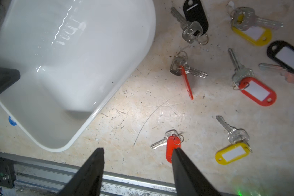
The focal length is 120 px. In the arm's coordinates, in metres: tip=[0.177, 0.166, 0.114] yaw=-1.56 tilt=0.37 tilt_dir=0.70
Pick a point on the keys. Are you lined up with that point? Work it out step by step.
Keys: at (256, 92)
Where the gripper would land: (151, 107)
Error right in the picture: about 0.138 m
Error up in the picture: about 0.033 m
Picture right, in the arm's axes = (cos(yaw), sin(yaw)) = (cos(-1.56), sin(-1.56)) = (0.011, -1.000)
Picture up, in the arm's axes = (-sin(yaw), cos(yaw)) = (1.000, 0.011)
Move = error right * picture right + error up * picture up = 0.138 * (0.011, -1.000) + 0.033 * (1.000, 0.011) = (0.035, -0.138) m
Target = tip + move = (0.177, 0.166) + (0.035, -0.138) = (0.212, 0.028) m
Length of the move = sqrt(0.035^2 + (-0.138)^2) = 0.142 m
Lined up (within 0.02 m)? 0.142 >= 0.02, so no
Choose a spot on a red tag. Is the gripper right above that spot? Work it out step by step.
Red tag: at (169, 149)
Where the gripper would land: (151, 107)
Error right in the picture: about 0.031 m
Error up in the picture: about -0.065 m
Picture right, in the arm's axes = (cos(yaw), sin(yaw)) = (cos(-1.56), sin(-1.56)) = (0.011, -1.000)
Picture up, in the arm's axes = (-sin(yaw), cos(yaw)) = (1.000, 0.011)
Move = error right * picture right + error up * picture up = 0.031 * (0.011, -1.000) + (-0.065) * (1.000, 0.011) = (-0.065, -0.032) m
Target = tip + move = (0.177, 0.166) + (-0.065, -0.032) = (0.112, 0.134) m
Length of the move = sqrt((-0.065)^2 + (-0.032)^2) = 0.072 m
Lined up (within 0.02 m)? 0.072 >= 0.02, so no
